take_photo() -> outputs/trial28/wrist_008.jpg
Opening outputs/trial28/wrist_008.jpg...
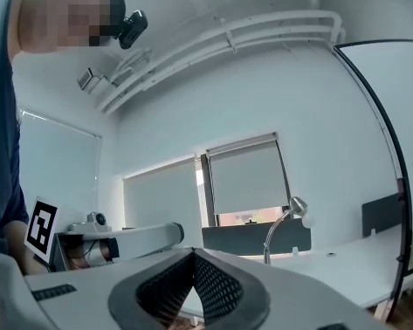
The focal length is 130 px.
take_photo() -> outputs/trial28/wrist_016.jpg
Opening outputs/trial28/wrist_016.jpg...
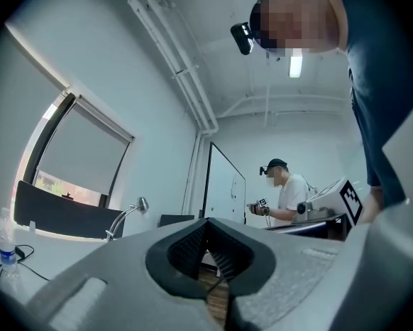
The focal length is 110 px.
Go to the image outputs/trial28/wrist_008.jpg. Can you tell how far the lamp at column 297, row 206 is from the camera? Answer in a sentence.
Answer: The photo places the lamp at column 297, row 206 at a depth of 1.4 feet.
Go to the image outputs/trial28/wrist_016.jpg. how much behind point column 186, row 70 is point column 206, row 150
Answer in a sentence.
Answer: Compared with point column 186, row 70, point column 206, row 150 is farther from the lens by 3.8 feet.
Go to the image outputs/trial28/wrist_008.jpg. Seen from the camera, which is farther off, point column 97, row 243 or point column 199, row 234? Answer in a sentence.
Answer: Of point column 97, row 243 and point column 199, row 234, the one sitting further away is point column 199, row 234.
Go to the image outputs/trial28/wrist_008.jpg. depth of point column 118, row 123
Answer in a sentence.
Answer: Point column 118, row 123 appears at a camera distance of 6.5 feet.
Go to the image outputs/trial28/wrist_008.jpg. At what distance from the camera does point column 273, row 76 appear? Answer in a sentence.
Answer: Point column 273, row 76 has a depth from the camera of 4.0 feet.
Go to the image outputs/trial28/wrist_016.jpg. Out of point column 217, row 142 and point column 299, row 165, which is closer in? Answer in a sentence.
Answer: Comparing point column 217, row 142 and point column 299, row 165, the smaller distance from the camera belongs to point column 299, row 165.
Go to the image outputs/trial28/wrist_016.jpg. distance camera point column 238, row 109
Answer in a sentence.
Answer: The z-distance from the camera to point column 238, row 109 is 7.6 feet.
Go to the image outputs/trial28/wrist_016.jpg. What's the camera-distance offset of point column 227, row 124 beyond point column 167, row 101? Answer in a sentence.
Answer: Along the optical axis, point column 227, row 124 is offset behind point column 167, row 101 by 3.8 feet.
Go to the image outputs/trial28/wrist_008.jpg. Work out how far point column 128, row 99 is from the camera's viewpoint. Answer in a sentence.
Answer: The camera is separated from point column 128, row 99 by 7.0 feet.
